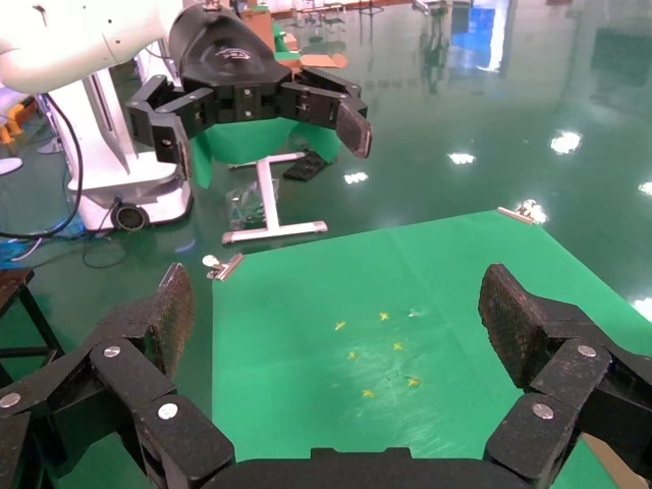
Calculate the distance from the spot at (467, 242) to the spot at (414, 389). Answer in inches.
About 14.2 inches.
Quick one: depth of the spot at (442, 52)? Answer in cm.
Close to 407.0 centimeters.
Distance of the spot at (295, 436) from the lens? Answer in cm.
Close to 51.5 centimeters.
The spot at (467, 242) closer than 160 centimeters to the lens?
Yep
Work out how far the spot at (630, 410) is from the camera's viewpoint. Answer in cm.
Estimated at 9.3 centimeters.
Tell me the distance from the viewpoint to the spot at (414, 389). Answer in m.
Roughly 0.567 meters from the viewpoint.
